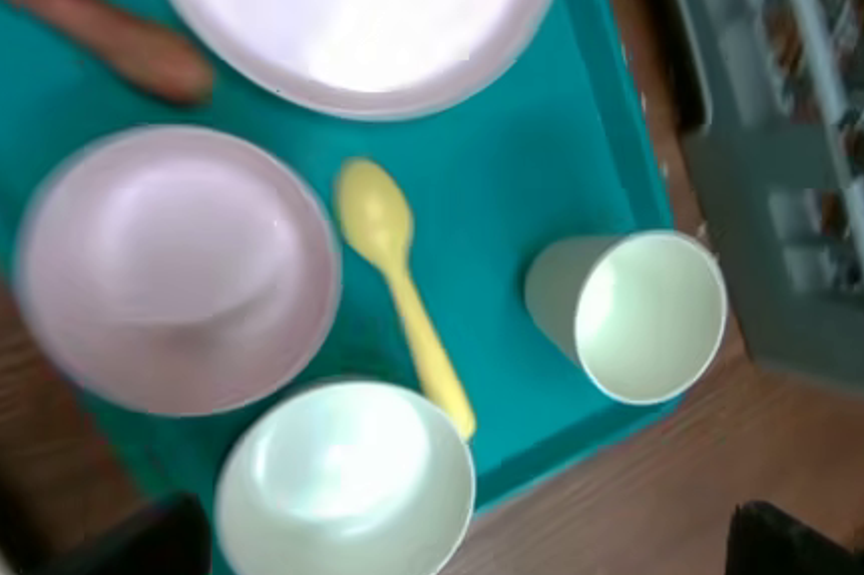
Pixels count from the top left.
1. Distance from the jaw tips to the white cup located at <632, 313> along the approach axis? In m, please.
Approx. 0.208 metres.
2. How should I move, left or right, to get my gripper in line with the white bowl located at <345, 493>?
left
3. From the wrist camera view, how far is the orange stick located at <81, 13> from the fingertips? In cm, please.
26.5 centimetres from the fingertips.
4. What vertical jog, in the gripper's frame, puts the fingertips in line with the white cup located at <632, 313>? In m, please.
The up/down offset of the white cup located at <632, 313> from the tool axis, in the gripper frame, is 0.074 metres down.
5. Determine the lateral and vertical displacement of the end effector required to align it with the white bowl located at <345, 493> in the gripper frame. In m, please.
The alignment correction needed for the white bowl located at <345, 493> in the gripper's own frame is 0.063 metres to the left and 0.165 metres down.
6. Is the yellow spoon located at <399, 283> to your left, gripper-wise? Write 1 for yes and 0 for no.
1
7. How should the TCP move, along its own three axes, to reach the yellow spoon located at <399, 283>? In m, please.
It's 0.036 metres to the left, 0.069 metres down and 0.230 metres forward.
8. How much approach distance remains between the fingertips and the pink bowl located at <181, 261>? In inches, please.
Around 8.0 inches to go.
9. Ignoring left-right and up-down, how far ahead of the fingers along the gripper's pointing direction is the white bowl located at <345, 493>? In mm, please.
182 millimetres in the pointing direction.
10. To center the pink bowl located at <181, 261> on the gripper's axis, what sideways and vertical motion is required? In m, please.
Aligning the claw with the pink bowl located at <181, 261> in the gripper frame takes 0.133 metres to the left and 0.046 metres down.
